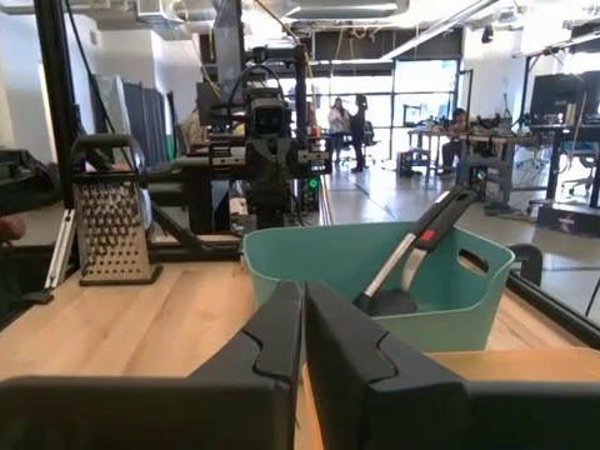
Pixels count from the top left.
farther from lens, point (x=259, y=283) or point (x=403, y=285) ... point (x=403, y=285)
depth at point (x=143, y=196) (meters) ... 0.67
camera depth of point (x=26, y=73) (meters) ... 4.37
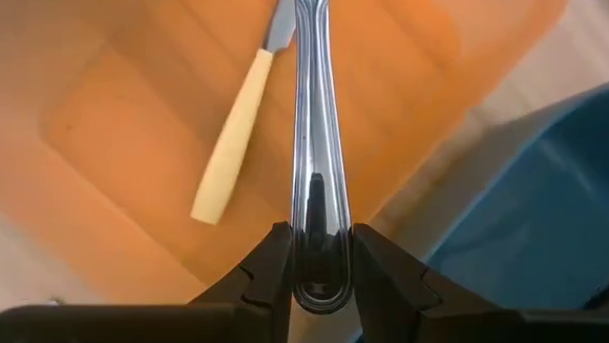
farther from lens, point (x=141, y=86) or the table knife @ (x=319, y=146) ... point (x=141, y=86)
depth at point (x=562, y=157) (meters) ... 0.24
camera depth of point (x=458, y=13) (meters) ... 0.23
